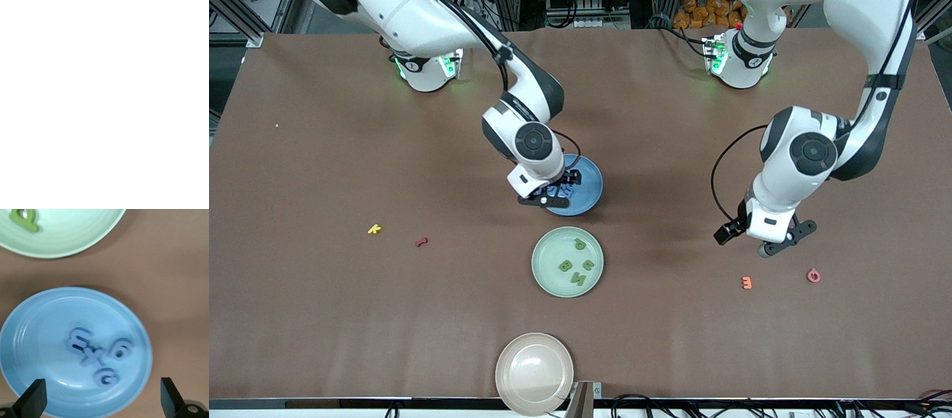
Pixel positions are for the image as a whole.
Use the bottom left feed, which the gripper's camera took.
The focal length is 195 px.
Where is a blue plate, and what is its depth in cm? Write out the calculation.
Pixel: (25, 339)
Edge pixels: (11, 312), (139, 394)
Size in the image = sqrt((139 - 11)**2 + (394 - 312)**2) = 152 px
Physical size ~ 19.2 cm
Distance from the camera = focal length * physical size / size in the image = 195 * 19.2 / 152 = 24.6 cm
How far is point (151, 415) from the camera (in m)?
0.309
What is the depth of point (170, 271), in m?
0.239
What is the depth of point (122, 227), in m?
0.222
